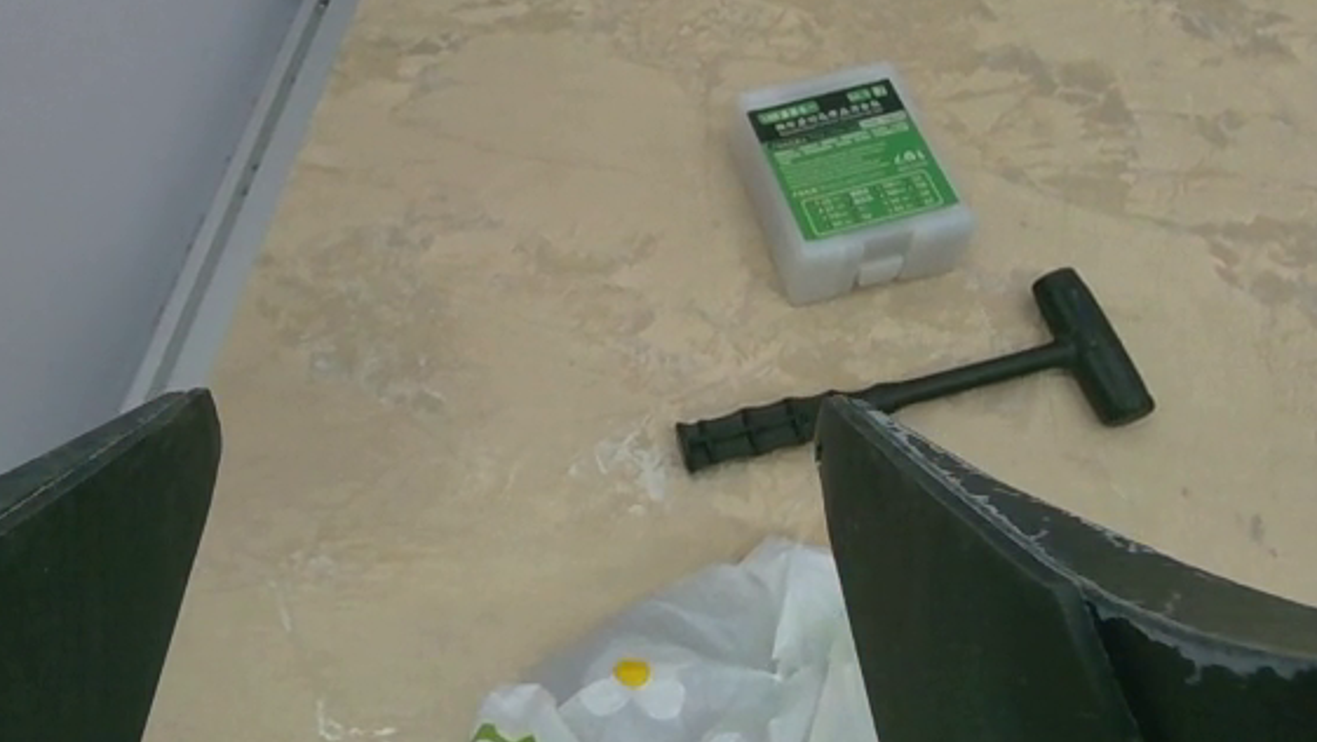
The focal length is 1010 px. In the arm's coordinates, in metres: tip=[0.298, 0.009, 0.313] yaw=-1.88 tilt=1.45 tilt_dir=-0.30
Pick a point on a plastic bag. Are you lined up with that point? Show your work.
Plastic bag: pixel (684, 691)
Where the gripper would land, going straight down: (599, 694)
Gap right in the image ≈ 0.026 m
Gap up in the image ≈ 0.002 m
Image right, in the arm's axes = (cos(yaw), sin(yaw)) = (cos(-1.88), sin(-1.88)) = (-0.304, -0.953)
Image up, in the arm's axes = (-sin(yaw), cos(yaw)) = (0.953, -0.304)
Move = gap right · image right + gap up · image up = 0.026 · (-0.304, -0.953) + 0.002 · (0.953, -0.304) = (-0.006, -0.025) m
Goal = tip + move = (0.298, 0.009) + (-0.006, -0.025) = (0.292, -0.016) m
Distance to move = √((-0.006)² + (-0.025)²) = 0.026 m
Lined up (within 0.02 m)? 0.026 ≥ 0.02, so no
